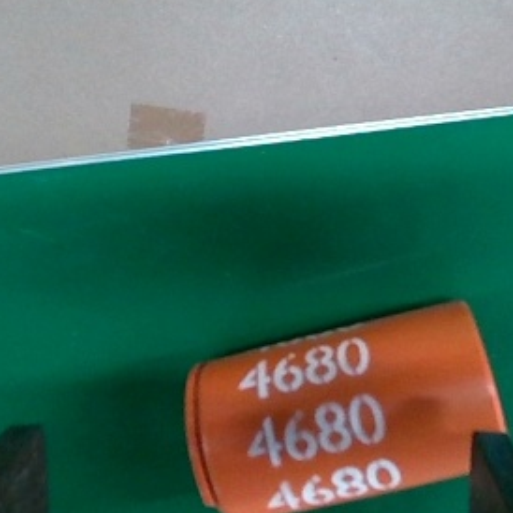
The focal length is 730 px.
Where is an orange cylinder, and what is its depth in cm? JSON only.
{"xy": [367, 409], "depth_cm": 18.7}
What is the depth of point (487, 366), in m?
0.189
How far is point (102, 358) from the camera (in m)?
0.219
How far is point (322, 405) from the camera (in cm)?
18.8
